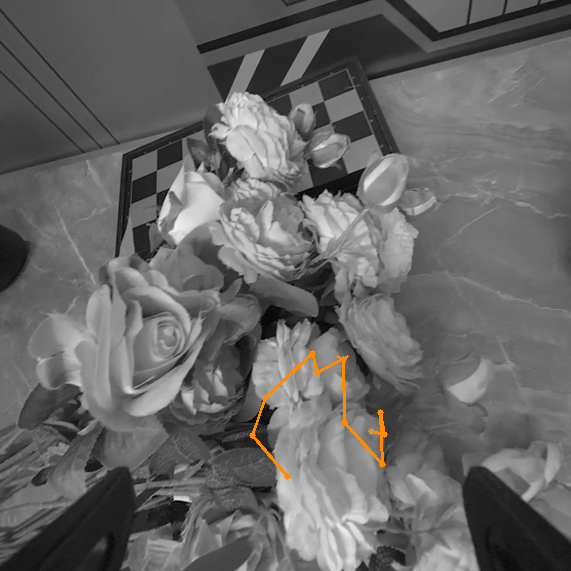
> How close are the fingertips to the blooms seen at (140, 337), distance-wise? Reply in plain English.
9.7 cm away.
